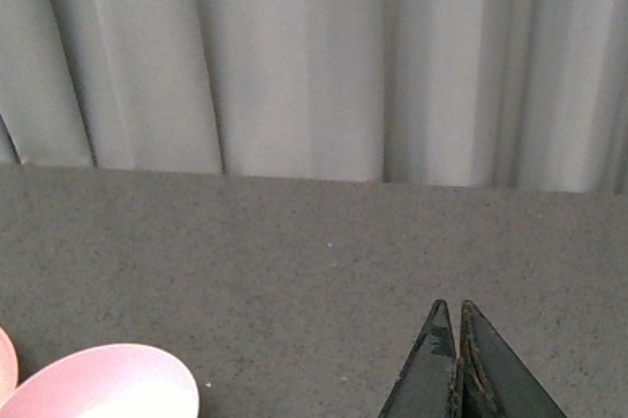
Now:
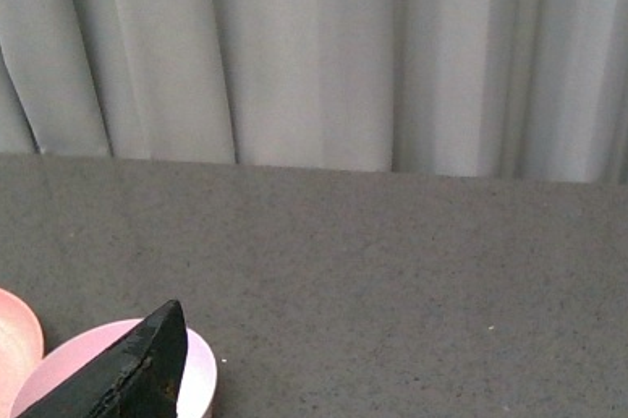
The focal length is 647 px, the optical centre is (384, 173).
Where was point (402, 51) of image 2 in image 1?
[393, 57]
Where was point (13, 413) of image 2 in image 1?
out of view
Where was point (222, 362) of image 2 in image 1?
[206, 386]
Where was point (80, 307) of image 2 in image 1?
[58, 327]
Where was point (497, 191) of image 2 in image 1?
[491, 202]
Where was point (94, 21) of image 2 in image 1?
[74, 28]
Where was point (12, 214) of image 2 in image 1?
out of view
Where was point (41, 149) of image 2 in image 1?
[21, 159]
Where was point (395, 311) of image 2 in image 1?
[386, 331]
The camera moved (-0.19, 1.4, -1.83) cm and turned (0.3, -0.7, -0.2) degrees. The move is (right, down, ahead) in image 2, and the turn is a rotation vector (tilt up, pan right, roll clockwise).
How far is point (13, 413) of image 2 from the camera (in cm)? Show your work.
In image 1: out of view, so can't triangulate
Estimated depth ≈ 38.2 cm
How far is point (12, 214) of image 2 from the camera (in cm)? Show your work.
In image 1: out of view, so can't triangulate
Estimated depth ≈ 63.8 cm
